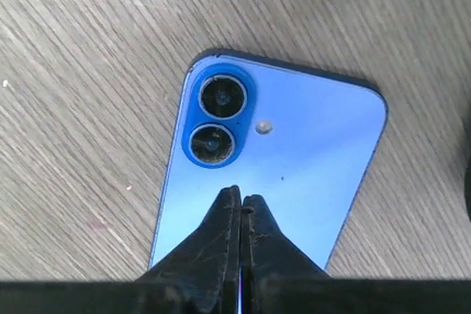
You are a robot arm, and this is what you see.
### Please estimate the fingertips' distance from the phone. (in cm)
About 3.2 cm.

